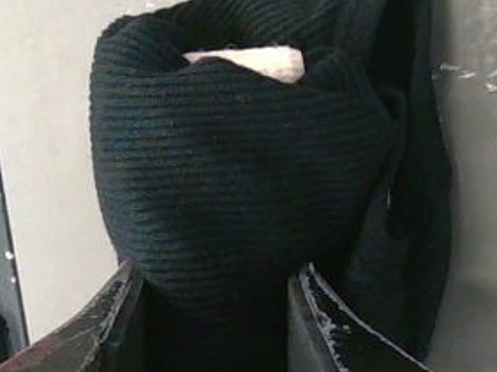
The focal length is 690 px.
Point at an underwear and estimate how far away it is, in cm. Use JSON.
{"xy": [238, 196], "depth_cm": 12.2}
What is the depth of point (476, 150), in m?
0.138
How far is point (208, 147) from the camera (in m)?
0.121
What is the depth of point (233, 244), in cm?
12.4
